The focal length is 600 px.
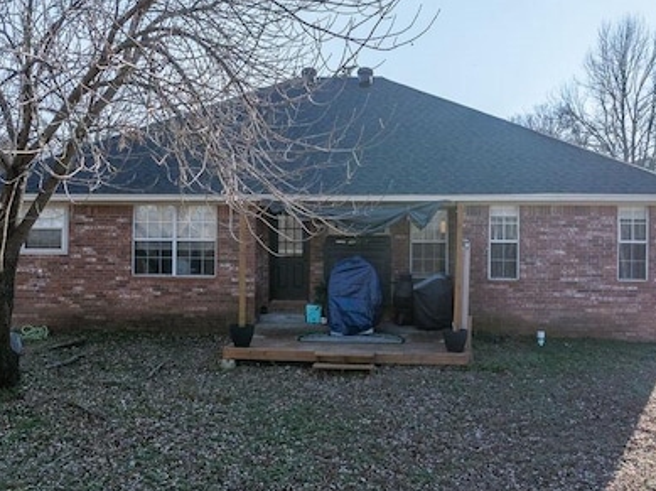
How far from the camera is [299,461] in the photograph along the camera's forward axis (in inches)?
210

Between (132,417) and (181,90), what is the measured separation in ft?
11.6

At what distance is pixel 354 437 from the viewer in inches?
234

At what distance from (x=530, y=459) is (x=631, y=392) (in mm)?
3007

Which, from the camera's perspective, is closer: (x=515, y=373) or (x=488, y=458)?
(x=488, y=458)

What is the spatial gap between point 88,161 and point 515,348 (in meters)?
7.33

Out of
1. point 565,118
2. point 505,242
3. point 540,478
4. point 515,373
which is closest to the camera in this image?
point 540,478

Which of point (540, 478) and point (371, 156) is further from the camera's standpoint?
point (371, 156)

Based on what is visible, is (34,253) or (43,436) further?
(34,253)

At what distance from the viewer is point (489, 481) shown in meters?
4.98

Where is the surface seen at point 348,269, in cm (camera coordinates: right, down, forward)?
(34, 40, 990)

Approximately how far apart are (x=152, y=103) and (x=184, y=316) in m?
6.40

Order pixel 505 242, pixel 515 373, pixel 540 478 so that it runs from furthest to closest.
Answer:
1. pixel 505 242
2. pixel 515 373
3. pixel 540 478

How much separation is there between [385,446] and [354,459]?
0.46 meters

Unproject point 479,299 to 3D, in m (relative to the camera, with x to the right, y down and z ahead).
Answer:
(2.76, 0.98, 10.84)

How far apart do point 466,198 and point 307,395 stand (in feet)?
15.1

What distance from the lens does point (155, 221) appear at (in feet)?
36.8

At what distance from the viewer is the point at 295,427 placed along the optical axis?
20.4 ft

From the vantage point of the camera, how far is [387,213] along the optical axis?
928 centimetres

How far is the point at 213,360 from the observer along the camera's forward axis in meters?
9.14

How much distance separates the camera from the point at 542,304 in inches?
422

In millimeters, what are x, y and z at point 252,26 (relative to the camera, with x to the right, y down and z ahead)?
(-727, -2103, 5774)

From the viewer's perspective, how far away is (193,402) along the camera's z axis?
23.1ft
